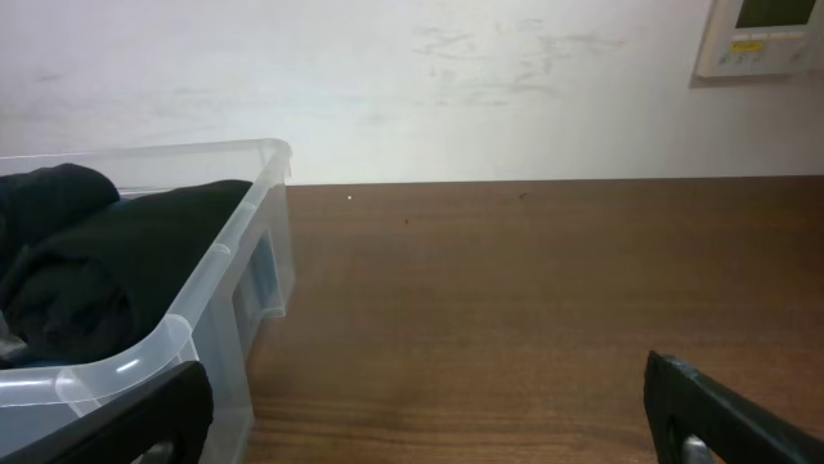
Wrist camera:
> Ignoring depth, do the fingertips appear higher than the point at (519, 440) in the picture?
Yes.
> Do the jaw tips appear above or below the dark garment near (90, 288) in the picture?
The jaw tips appear below the dark garment near (90, 288) in the picture.
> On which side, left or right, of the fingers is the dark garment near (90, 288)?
Confirmed: left.
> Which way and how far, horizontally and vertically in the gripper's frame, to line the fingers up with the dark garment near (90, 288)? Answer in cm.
Shift 14.9 centimetres to the left and 3.4 centimetres down.
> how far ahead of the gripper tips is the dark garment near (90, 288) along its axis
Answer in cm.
That'd be 9.2 centimetres.
